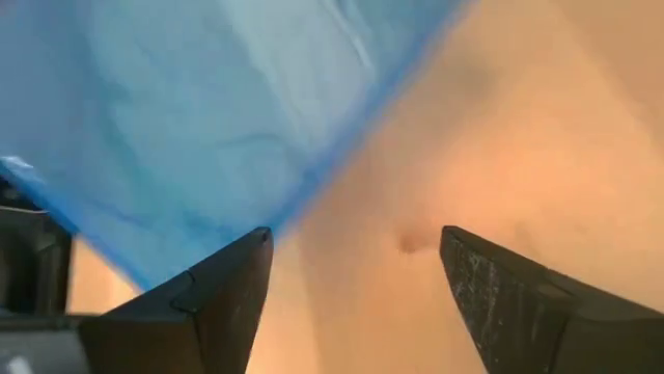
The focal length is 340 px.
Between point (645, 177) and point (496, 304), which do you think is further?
point (645, 177)

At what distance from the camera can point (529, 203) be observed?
0.399ft

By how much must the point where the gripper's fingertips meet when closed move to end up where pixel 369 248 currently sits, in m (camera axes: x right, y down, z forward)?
(0.005, 0.008, 0.036)

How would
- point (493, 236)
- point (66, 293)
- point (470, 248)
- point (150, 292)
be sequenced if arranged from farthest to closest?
point (66, 293)
point (493, 236)
point (470, 248)
point (150, 292)

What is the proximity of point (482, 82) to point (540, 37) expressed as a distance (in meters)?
0.028

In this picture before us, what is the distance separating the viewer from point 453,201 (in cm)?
13.5

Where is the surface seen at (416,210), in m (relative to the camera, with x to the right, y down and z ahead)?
(0.035, 0.010, 0.141)

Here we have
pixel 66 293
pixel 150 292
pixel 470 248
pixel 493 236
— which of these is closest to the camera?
pixel 150 292

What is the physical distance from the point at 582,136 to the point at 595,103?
0.014 meters

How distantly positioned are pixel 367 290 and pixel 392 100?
0.088 meters

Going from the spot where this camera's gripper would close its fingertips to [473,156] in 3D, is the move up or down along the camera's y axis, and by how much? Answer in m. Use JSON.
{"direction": "up", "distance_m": 0.031}

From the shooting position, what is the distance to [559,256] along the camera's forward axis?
0.113m

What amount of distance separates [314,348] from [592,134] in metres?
0.135

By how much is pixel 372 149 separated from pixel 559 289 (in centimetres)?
10.5

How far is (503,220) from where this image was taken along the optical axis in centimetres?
12.4

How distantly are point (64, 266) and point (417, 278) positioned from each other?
248 millimetres

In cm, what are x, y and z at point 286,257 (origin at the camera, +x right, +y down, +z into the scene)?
(-2.2, 3.4, 16.3)

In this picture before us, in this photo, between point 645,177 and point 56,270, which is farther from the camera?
point 56,270

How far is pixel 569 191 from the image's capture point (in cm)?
11.7

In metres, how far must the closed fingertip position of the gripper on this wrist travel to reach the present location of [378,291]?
0.038

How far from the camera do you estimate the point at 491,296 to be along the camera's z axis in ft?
0.269

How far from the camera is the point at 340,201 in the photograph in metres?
0.159

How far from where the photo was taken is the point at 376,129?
16.1 cm

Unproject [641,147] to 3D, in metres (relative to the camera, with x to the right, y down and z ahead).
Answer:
(0.103, -0.013, 0.111)

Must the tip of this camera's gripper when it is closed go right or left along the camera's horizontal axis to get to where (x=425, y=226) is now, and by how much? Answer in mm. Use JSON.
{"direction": "right", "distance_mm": 27}

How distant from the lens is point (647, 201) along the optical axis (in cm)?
10.6

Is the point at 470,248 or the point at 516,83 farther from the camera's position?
the point at 516,83
